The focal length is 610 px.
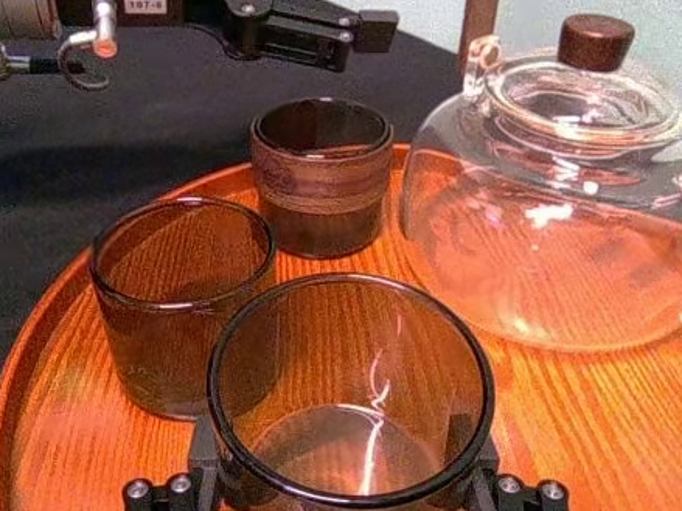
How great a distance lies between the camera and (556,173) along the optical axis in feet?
0.77

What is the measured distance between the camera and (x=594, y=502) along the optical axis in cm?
20.8

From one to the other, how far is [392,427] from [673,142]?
149mm

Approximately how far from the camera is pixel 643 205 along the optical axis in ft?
0.75

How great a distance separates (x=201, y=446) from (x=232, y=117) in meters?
0.33

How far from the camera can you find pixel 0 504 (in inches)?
7.33

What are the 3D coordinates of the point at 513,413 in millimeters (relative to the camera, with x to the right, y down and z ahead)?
(66, 61, 237)

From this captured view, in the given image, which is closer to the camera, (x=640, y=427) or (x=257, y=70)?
(x=640, y=427)

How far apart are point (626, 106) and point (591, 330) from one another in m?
0.09

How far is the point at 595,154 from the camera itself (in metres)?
0.23

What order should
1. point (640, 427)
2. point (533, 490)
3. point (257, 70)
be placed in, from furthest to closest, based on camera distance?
point (257, 70) > point (640, 427) > point (533, 490)

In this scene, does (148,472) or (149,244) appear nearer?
(148,472)

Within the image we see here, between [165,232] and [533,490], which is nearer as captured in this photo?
[533,490]

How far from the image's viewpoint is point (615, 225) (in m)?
0.23

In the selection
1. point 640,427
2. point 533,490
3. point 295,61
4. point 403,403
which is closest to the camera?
point 533,490

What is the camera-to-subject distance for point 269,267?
21.2 centimetres

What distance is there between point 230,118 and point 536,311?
0.29 meters

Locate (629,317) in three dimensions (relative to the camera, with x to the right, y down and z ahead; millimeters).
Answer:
(114, 24, 244)

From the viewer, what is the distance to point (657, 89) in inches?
9.64

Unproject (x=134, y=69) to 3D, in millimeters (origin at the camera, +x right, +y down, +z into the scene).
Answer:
(-183, -165, 533)

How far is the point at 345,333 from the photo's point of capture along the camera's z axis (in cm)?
18.7

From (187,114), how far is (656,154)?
335 millimetres
